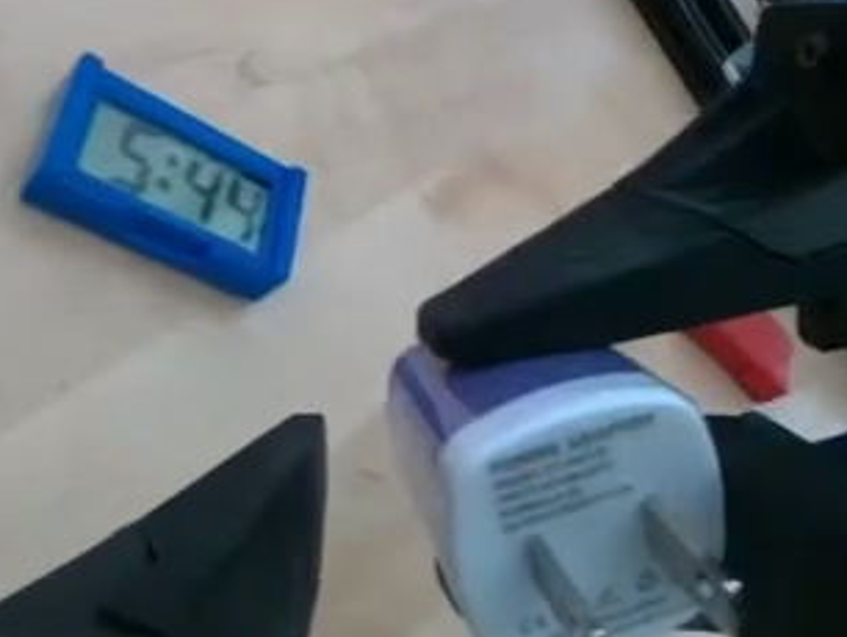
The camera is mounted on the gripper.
The span of the blue digital clock from edge to edge is 3.5 cm.
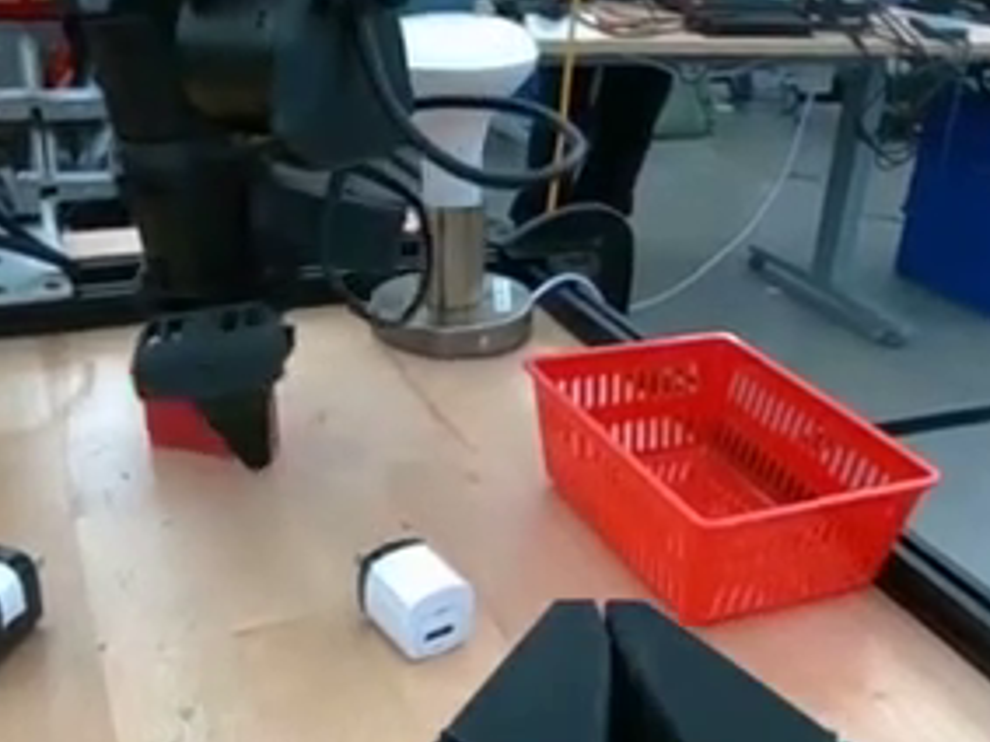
The span of the white charger seen at (418, 600) from edge to edge is 4.6 cm.
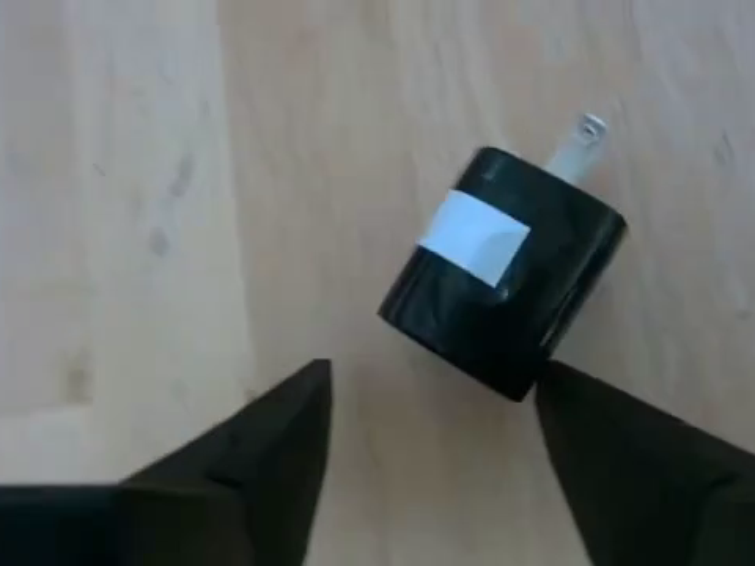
The span of the white label from edge to edge is 1.6 cm.
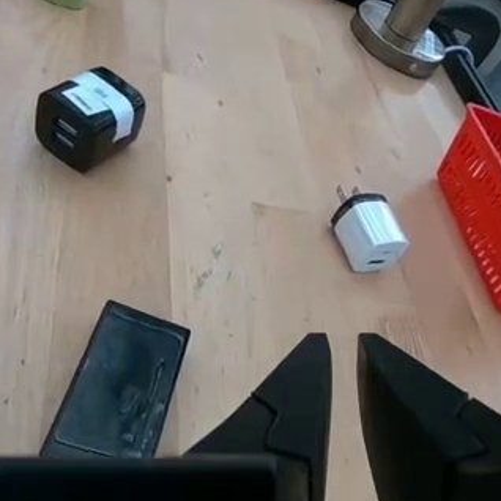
The span of the white plug adapter seen at (364, 224) from edge to edge is 3.4 cm.
